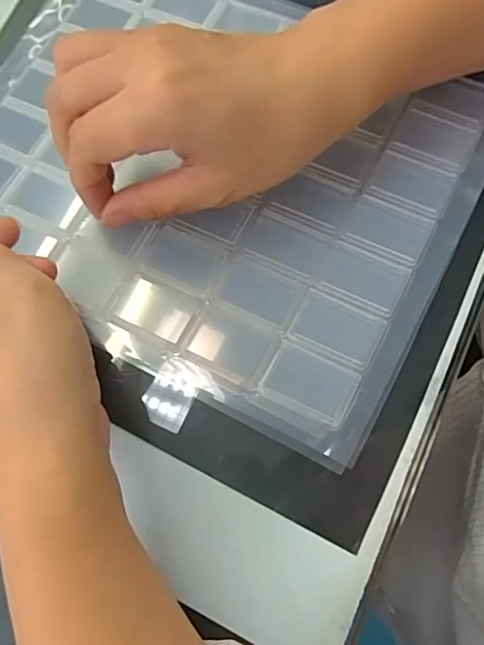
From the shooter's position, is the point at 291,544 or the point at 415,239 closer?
the point at 291,544

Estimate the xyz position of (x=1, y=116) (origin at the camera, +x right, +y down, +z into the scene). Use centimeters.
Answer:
(-14.0, -11.6, 30.1)

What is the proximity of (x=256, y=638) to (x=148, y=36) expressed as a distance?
253 mm

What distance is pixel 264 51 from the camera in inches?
8.99

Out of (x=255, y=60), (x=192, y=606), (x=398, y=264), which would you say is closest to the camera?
(x=192, y=606)

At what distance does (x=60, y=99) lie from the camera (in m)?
0.222

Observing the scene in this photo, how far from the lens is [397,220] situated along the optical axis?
26.5 centimetres

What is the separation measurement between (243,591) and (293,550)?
0.029 meters

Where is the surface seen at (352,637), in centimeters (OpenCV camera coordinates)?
(4.7, 13.4, 19.2)

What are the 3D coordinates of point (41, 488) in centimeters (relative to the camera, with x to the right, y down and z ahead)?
(-6.2, 5.2, 14.3)

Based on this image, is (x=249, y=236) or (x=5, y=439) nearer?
(x=5, y=439)

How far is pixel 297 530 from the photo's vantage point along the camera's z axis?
21.3 cm

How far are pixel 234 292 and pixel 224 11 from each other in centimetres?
19.2

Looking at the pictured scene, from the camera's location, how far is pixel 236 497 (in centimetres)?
22.0

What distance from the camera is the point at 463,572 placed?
0.878 feet

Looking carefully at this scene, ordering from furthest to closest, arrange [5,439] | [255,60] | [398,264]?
[398,264] > [255,60] > [5,439]

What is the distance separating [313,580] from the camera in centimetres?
20.4

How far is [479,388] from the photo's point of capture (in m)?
0.316

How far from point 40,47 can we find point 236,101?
0.174 m

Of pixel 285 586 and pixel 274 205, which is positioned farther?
pixel 274 205

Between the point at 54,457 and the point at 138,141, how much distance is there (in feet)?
0.439

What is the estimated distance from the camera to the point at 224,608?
0.200m

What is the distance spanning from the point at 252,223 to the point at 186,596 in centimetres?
18.5
